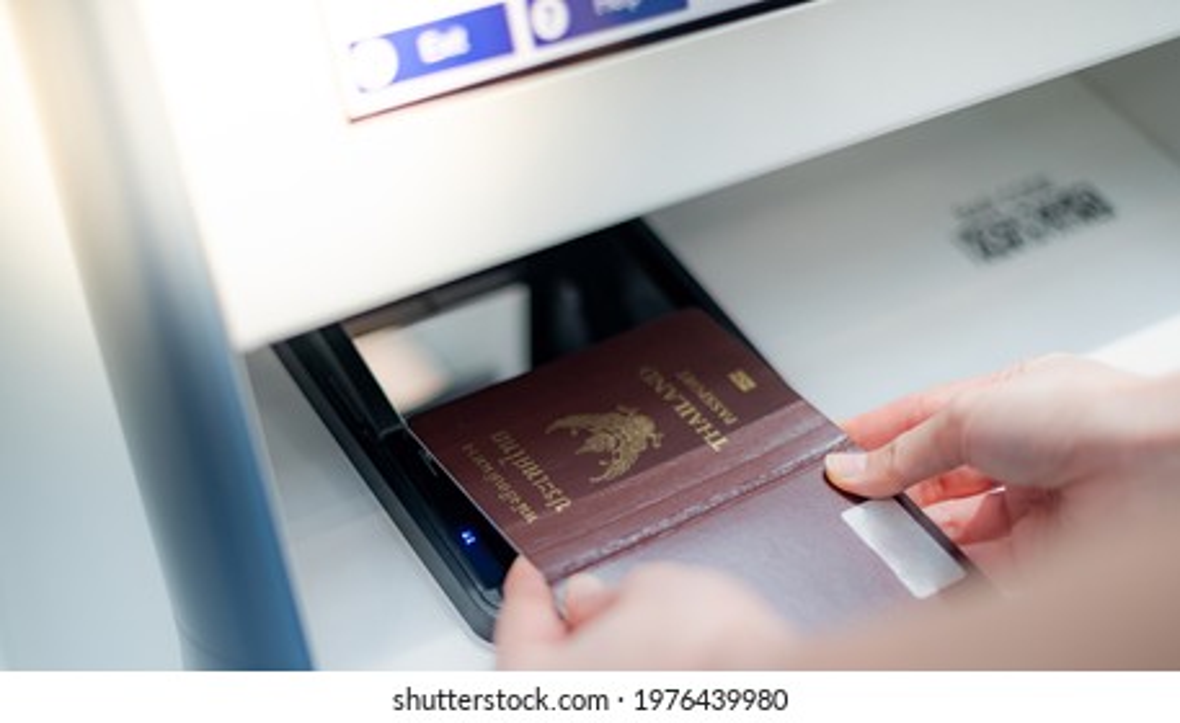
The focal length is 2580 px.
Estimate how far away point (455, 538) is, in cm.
95.5
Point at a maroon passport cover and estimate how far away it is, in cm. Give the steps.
Position in the image: (664, 466)
Edges: (422, 414), (902, 584)
Apparent span = sqrt((902 - 422)^2 + (584 - 414)^2) = 509 px
Physical span ≈ 19.1 cm
Depth = focal length * physical span / apparent span = 2580 * 19.1 / 509 = 96.8 cm
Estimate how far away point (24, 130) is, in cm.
86.1
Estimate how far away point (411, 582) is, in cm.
95.5
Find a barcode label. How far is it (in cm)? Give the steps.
Position in the image: (1028, 218)
Edges: (956, 236), (1106, 200)
Apparent span = sqrt((1106 - 956)^2 + (236 - 200)^2) = 154 px
Physical span ≈ 6.6 cm
Depth = focal length * physical span / apparent span = 2580 * 6.6 / 154 = 110.6 cm
